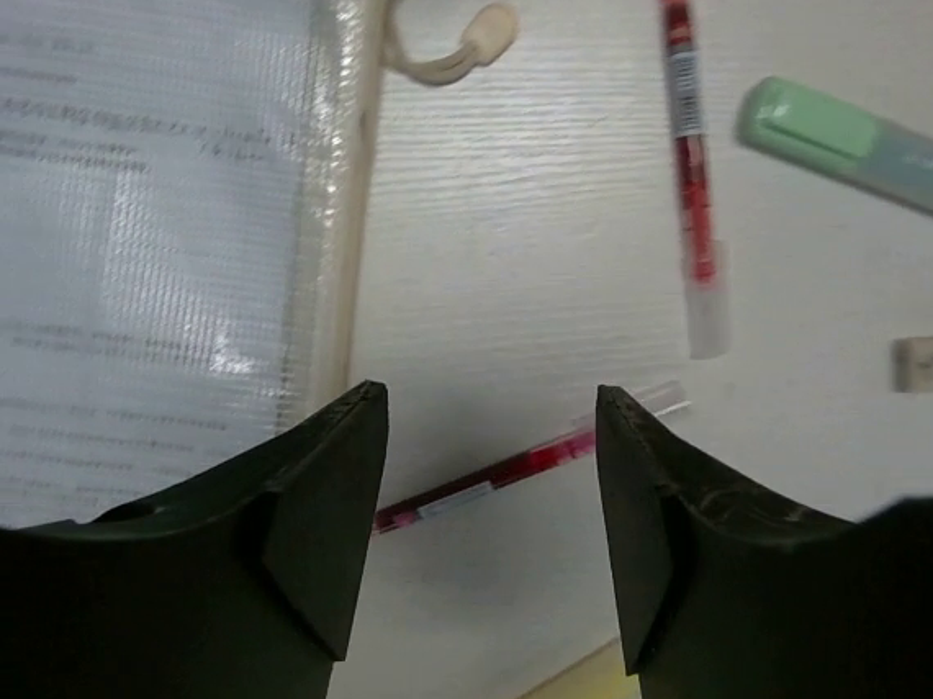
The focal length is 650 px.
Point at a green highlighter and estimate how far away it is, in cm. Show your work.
Location: (794, 123)
Edges: (879, 194), (903, 128)
Span in the image = √((903 − 879)² + (194 − 128)²) = 70 px
True span ≈ 2.5 cm
Depth = focal length × true span ÷ span in the image = 650 × 2.5 ÷ 70 = 23.2 cm
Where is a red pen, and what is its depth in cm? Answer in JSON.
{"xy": [707, 329], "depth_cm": 25.2}
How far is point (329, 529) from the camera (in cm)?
10.5
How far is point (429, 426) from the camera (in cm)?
25.1
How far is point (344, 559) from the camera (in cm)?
11.4
